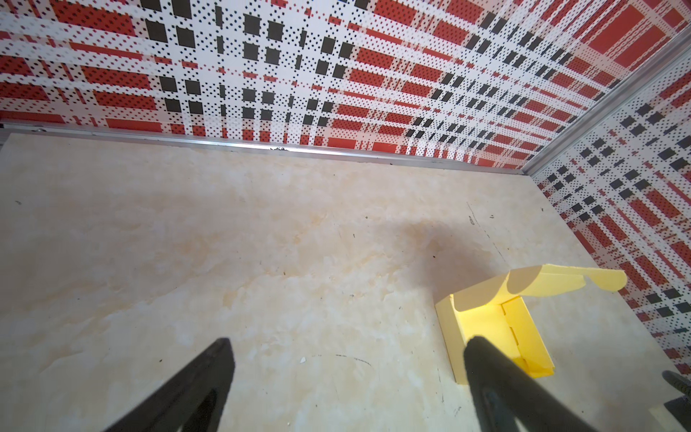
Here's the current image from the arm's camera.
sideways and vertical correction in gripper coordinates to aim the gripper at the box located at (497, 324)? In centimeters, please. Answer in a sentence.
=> In the end effector's frame, pointing the fingers straight at the box located at (497, 324) calls for a shift of 24.3 cm right and 24.4 cm down.
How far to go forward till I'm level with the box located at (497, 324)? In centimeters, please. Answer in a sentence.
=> In the gripper's forward direction, the gap from the tips to the box located at (497, 324) measures 21.6 cm.
